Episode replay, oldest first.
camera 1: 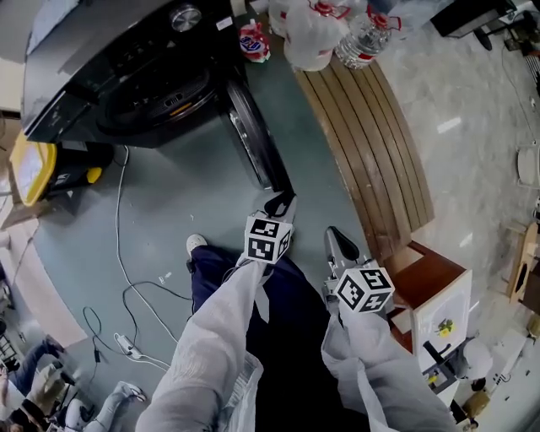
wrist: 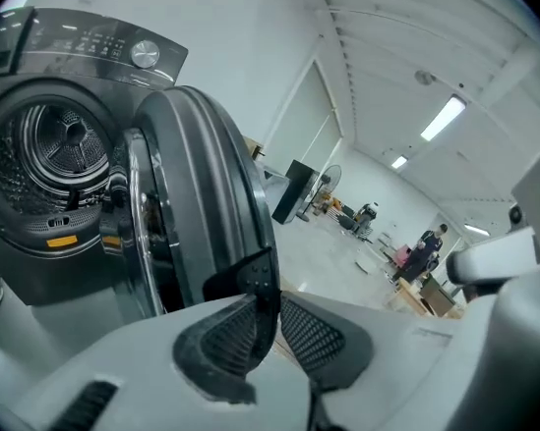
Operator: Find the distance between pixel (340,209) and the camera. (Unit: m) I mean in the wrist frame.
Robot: Pixel (340,209) is at a depth of 4.94 m.
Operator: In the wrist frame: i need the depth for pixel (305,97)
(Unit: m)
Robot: The camera depth at pixel (305,97) is 1.91 m.
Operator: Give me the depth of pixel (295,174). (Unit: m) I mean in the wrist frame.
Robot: Pixel (295,174) appears at a camera distance of 2.32 m.
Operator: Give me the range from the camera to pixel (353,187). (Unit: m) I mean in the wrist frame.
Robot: The z-distance from the camera to pixel (353,187) is 4.83 m.
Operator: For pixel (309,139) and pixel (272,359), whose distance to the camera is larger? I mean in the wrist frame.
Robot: Between pixel (309,139) and pixel (272,359), the more distant from the lens is pixel (309,139).
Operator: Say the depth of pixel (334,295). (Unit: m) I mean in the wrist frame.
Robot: The depth of pixel (334,295) is 1.52 m.
